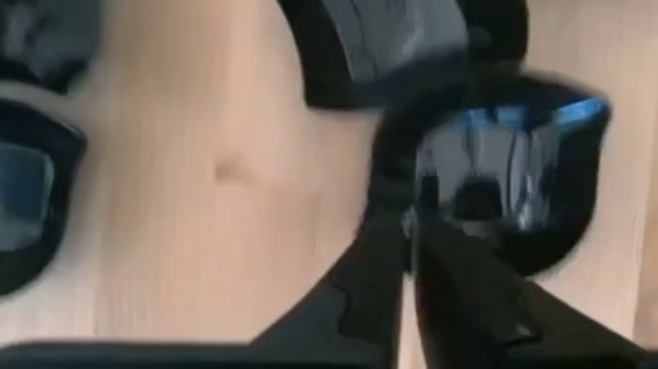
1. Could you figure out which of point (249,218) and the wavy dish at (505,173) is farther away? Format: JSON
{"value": "point (249,218)"}
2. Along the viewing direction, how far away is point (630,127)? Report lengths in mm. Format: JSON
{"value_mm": 240}
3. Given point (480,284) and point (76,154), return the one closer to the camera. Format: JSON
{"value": "point (480,284)"}
